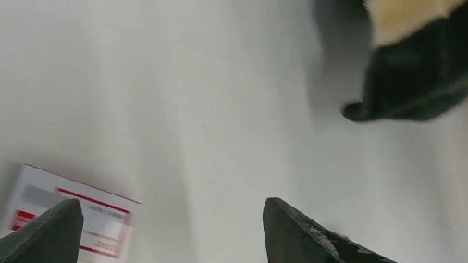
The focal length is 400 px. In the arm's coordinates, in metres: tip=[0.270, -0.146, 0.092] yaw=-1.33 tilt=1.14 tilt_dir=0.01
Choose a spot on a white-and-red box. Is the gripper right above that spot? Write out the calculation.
White-and-red box: pixel (44, 188)
Where the gripper would land: (103, 218)
Offset right in the image ≈ -0.033 m
Offset up in the image ≈ 0.015 m
Image right, in the arm's axes = (cos(yaw), sin(yaw)) = (cos(-1.33), sin(-1.33)) = (0.238, -0.971)
Image up, in the arm's axes = (-sin(yaw), cos(yaw)) = (0.971, 0.238)
Move = offset right × image right + offset up × image up = -0.033 × (0.238, -0.971) + 0.015 × (0.971, 0.238) = (0.007, 0.036) m
Goal = tip + move = (0.270, -0.146) + (0.007, 0.036) = (0.277, -0.110) m
Distance to move = √(0.007² + 0.036²) = 0.037 m
Lined up (within 0.02 m)? 0.037 ≥ 0.02, so no
